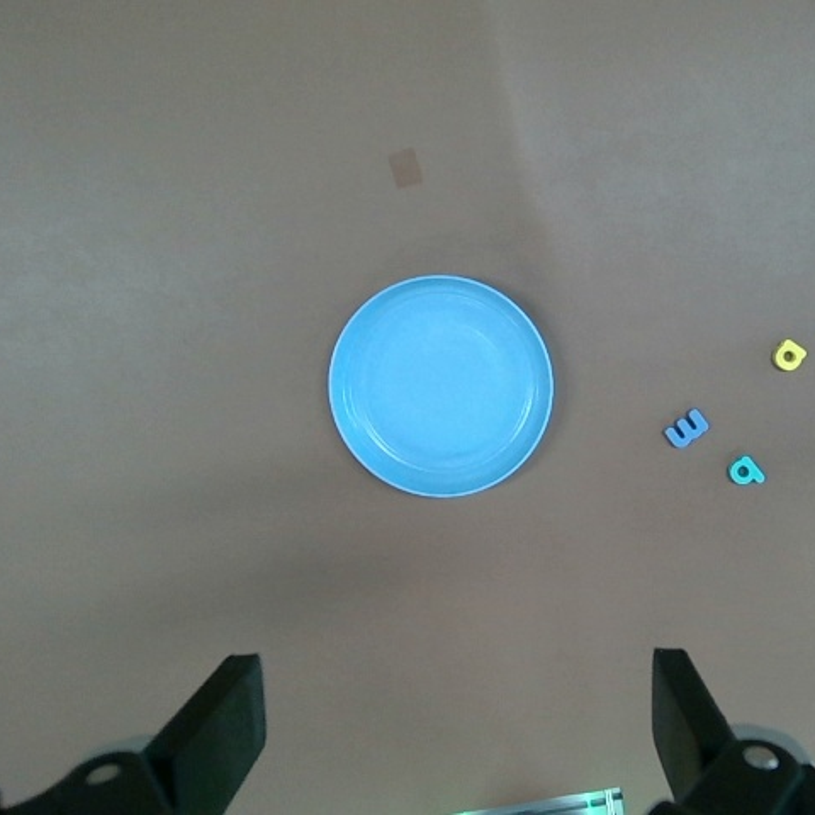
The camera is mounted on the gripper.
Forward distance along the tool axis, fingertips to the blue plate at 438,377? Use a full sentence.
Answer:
Depth-wise, along the approach, the blue plate at 438,377 lies in front of the fingers by 43.9 cm.
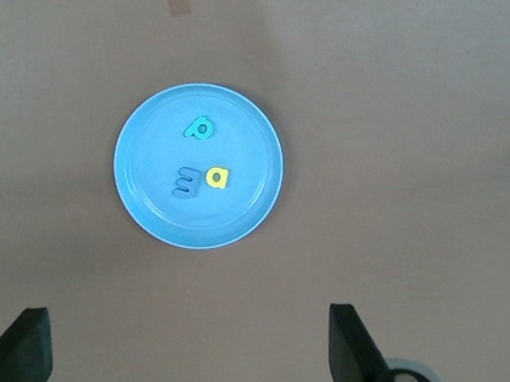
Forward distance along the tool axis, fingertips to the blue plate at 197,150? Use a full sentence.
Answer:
Depth-wise, along the approach, the blue plate at 197,150 lies in front of the fingers by 40.5 cm.
